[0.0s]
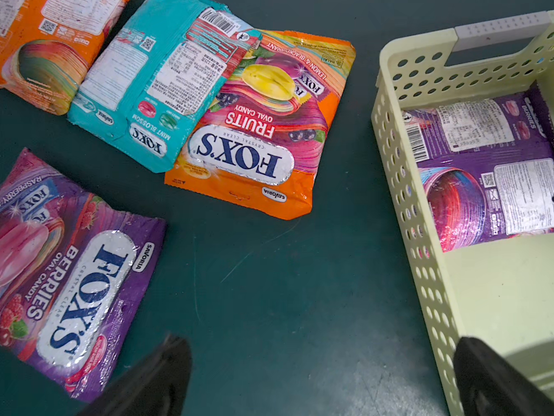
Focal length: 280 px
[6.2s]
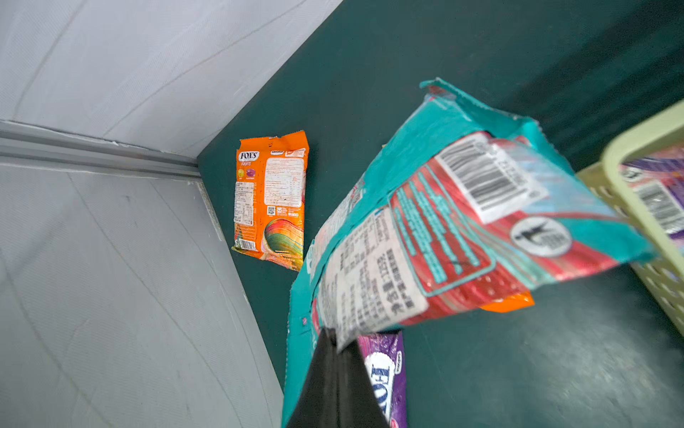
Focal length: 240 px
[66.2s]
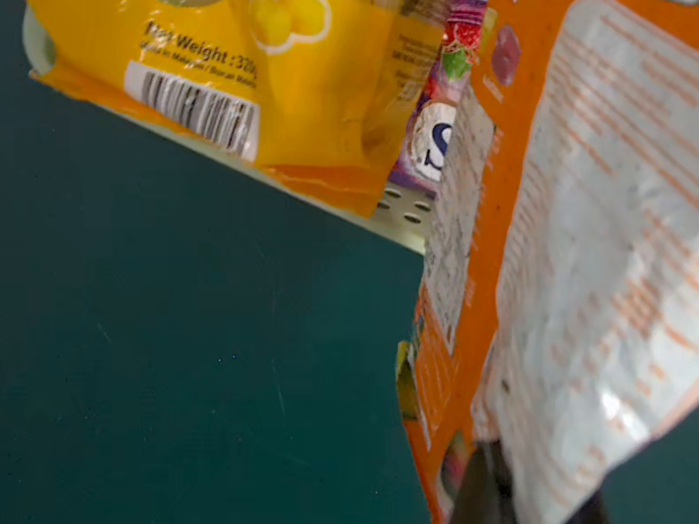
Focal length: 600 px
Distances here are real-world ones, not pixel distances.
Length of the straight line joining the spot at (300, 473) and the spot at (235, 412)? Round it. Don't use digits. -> Five centimetres
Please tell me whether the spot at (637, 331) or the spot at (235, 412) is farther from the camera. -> The spot at (235, 412)
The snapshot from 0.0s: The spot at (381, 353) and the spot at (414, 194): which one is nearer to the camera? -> The spot at (414, 194)
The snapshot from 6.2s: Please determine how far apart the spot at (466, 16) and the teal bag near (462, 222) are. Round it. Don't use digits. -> Twenty-eight centimetres
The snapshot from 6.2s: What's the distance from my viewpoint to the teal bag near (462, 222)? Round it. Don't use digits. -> Six centimetres
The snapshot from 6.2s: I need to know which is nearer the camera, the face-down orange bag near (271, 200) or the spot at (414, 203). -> The spot at (414, 203)
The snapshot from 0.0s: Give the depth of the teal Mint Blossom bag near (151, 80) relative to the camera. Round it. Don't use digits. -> Twenty-seven centimetres
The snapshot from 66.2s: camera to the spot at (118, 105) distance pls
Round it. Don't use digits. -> Twenty-four centimetres
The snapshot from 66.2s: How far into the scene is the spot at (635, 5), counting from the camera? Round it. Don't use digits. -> Seven centimetres
